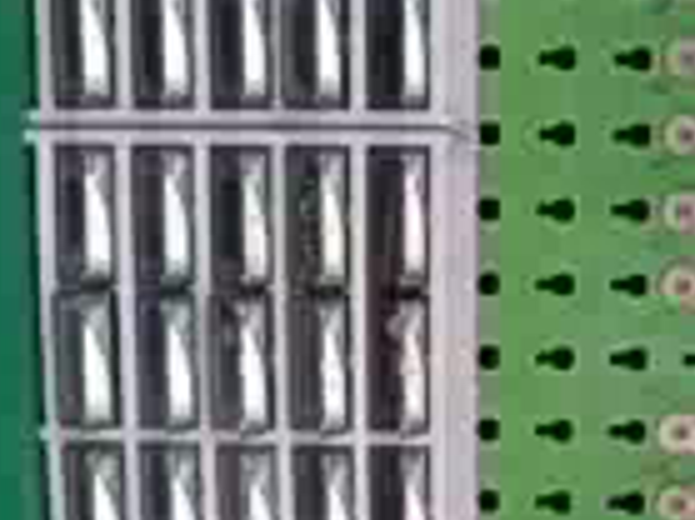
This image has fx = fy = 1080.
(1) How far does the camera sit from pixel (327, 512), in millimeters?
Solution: Approximately 613 mm.
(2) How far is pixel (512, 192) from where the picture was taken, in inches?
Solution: Estimated at 28.2 in.
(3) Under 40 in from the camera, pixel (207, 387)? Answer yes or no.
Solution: Yes
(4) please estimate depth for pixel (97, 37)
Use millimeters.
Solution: It's 611 mm away.
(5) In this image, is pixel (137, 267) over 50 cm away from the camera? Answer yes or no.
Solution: Yes
